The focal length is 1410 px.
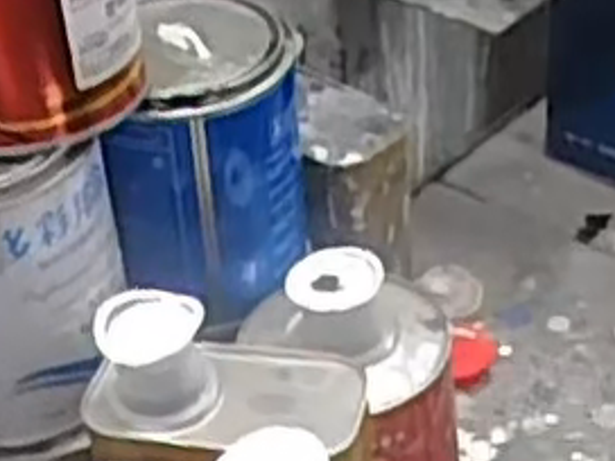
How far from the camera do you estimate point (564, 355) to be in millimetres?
865

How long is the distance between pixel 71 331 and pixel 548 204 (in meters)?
0.46

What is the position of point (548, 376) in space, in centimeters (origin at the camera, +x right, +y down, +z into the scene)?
(14.5, 8.8, 84.9)

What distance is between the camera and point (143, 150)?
0.63m

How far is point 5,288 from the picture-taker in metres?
0.59

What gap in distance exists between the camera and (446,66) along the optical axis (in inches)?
40.00

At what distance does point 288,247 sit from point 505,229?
1.003ft

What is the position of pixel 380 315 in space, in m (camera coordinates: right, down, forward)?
(0.035, 0.041, 0.678)

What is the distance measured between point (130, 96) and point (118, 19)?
38 millimetres

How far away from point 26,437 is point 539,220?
1.490ft

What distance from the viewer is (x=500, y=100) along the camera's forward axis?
1.08 m

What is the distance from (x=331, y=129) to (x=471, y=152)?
1.047ft

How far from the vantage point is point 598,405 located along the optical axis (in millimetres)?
825

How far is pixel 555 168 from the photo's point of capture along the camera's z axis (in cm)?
101.4

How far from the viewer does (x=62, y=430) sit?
24.96 inches

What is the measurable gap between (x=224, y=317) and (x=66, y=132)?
15.7 centimetres

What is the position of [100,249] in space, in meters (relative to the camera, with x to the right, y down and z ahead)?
(-0.090, 0.008, 0.610)

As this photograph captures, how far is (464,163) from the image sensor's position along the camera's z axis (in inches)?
40.40
